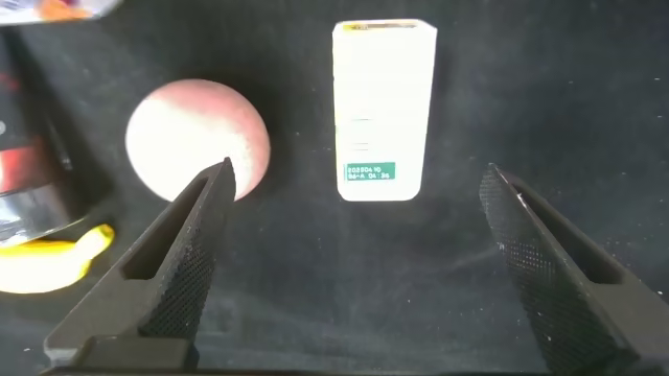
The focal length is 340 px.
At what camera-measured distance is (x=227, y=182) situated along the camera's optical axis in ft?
0.397

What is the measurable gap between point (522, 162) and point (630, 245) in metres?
0.097

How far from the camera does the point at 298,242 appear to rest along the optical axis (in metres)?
0.230

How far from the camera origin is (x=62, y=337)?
6.5cm

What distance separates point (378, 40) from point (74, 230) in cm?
24.0

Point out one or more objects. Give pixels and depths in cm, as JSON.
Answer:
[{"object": "carton", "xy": [383, 94], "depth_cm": 14.0}]

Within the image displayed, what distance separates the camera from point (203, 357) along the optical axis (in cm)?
30.4

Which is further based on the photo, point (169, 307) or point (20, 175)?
point (20, 175)

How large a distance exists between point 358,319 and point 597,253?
203mm

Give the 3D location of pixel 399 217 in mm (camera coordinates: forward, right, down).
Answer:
(214, 43, 16)

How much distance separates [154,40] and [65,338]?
15.4 cm

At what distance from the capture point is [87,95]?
18.7 centimetres

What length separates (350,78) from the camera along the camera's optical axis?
13.7 cm

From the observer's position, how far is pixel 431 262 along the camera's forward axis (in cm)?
23.0

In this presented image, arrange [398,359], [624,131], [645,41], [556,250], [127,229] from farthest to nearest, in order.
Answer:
[398,359] → [127,229] → [624,131] → [645,41] → [556,250]

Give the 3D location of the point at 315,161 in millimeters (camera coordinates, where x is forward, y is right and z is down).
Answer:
(199, -10, -18)

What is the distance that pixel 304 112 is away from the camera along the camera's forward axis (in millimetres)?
185

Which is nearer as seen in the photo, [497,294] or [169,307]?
[169,307]
